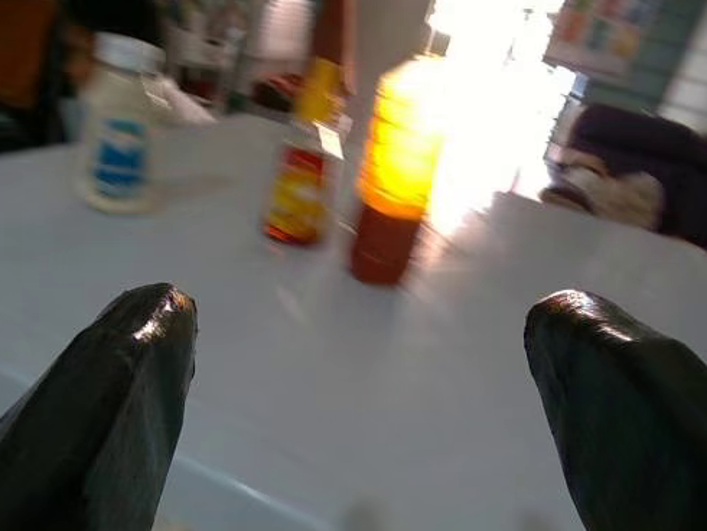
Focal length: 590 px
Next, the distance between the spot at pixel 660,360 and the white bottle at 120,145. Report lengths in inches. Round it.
Roughly 18 in.
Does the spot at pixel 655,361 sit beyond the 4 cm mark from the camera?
Yes.
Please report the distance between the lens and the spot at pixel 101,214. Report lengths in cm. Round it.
About 46 cm.
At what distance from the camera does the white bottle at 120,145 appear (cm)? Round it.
Looks like 45 cm.
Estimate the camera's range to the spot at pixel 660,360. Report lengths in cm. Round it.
7 cm or so.
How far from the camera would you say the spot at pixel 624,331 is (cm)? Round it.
It's 8 cm away.
